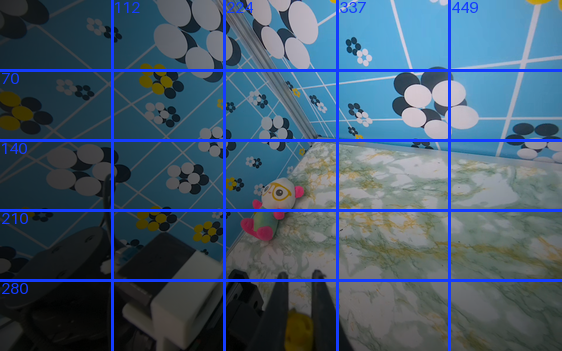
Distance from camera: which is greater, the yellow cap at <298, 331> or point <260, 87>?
point <260, 87>
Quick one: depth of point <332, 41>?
467 mm
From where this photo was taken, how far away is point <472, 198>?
359 mm
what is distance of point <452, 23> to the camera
306 mm
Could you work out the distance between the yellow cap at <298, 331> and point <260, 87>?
724 mm
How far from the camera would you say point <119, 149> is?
508 mm
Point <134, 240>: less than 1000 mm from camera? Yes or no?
yes
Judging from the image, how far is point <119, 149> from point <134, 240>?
252 mm
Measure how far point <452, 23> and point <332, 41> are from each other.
237 mm
